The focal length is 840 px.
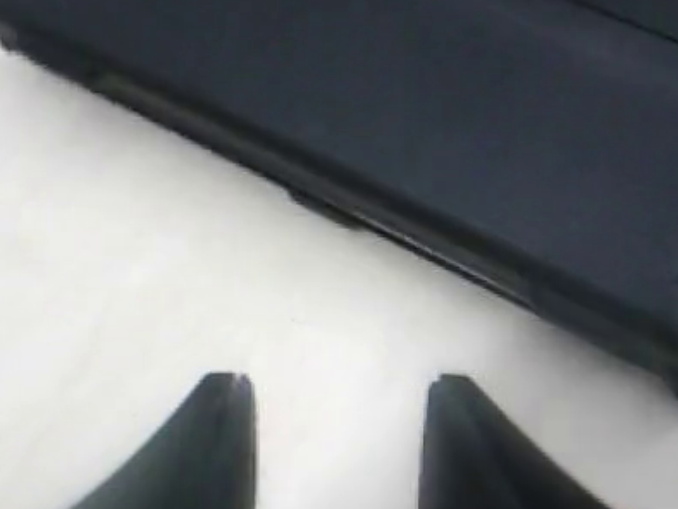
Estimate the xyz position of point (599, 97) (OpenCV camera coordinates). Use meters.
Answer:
(0.071, -0.043, 0.229)

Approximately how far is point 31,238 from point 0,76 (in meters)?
0.066

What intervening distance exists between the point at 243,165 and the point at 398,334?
0.256 feet

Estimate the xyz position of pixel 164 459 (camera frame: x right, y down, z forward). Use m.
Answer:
(-0.018, 0.021, 0.089)

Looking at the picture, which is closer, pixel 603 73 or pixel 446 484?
pixel 446 484

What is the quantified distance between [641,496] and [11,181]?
0.241 metres

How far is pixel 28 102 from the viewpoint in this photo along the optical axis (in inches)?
12.58

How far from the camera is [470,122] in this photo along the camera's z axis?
0.233 m

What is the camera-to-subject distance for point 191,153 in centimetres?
30.5

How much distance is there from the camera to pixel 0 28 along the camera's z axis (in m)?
0.284

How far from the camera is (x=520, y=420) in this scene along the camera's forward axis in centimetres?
26.9

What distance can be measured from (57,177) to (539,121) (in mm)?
177

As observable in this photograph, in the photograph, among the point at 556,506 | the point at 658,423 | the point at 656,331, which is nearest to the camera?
the point at 556,506

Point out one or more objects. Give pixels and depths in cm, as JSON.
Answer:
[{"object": "table", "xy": [7, 270], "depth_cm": 30.7}]

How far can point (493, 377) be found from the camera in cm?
27.2

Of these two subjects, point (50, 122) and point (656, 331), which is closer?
point (656, 331)

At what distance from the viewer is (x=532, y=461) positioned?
0.296 feet

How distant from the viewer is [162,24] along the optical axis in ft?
0.831
